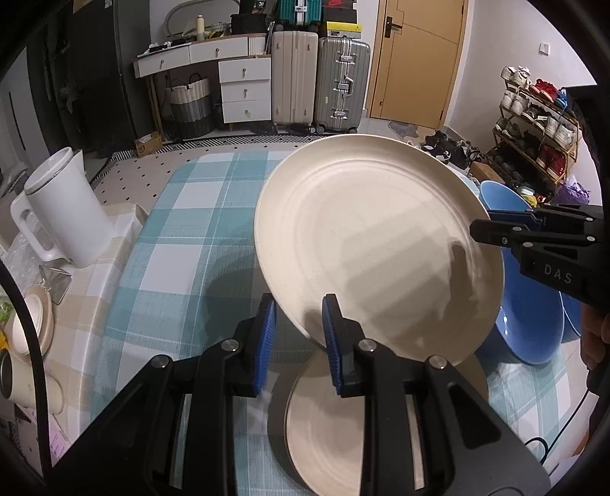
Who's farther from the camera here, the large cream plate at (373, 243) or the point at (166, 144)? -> The point at (166, 144).
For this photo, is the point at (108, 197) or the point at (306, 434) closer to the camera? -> The point at (306, 434).
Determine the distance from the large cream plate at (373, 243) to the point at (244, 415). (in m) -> Approximately 0.222 metres.
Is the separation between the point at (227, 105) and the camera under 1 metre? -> No.
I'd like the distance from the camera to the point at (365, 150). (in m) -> Approximately 0.218 metres.
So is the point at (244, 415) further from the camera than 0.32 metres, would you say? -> No.
